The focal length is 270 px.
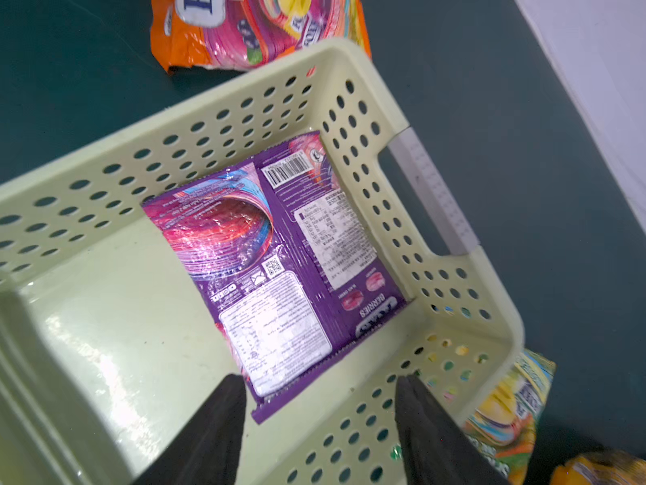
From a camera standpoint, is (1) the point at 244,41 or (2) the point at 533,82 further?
(2) the point at 533,82

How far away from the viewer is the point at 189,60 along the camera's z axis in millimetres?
202

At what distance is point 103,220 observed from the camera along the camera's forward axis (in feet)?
0.539

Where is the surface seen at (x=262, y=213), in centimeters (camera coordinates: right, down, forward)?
(-4.3, -2.0, 19.3)

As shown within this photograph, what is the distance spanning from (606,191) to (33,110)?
58.0cm

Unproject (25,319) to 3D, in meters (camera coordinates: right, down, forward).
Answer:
(-0.189, 0.045, 0.167)

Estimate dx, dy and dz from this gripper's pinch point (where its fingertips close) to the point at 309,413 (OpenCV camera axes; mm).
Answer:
(-8, 72, 113)

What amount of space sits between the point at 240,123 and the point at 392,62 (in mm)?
194

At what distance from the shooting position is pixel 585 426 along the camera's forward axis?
0.290 meters

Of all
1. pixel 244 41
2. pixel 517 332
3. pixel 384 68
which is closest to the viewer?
pixel 517 332

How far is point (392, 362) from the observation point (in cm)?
22.4

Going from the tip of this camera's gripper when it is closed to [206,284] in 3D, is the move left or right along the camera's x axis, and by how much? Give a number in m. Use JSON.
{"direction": "left", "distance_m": 0.076}

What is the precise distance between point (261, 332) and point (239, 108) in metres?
0.134

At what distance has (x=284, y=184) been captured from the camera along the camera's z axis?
0.660ft

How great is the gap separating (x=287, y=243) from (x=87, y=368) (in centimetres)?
15.1

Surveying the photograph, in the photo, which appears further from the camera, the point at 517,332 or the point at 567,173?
the point at 567,173

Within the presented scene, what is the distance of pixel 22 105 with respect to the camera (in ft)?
0.598

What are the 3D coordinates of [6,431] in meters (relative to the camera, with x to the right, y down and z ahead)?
(-0.175, 0.097, 0.147)

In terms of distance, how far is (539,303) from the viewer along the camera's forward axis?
29.3cm

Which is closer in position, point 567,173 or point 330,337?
point 330,337

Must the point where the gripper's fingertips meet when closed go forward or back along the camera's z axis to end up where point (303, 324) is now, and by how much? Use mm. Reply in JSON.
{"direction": "forward", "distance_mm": 98}

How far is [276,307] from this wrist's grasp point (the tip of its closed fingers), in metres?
0.101

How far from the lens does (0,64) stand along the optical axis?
7.13 inches

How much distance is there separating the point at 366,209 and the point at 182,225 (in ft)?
0.455

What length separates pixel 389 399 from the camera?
196mm

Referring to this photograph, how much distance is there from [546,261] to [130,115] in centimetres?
41.7

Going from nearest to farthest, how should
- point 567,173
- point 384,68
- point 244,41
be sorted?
point 244,41 < point 384,68 < point 567,173
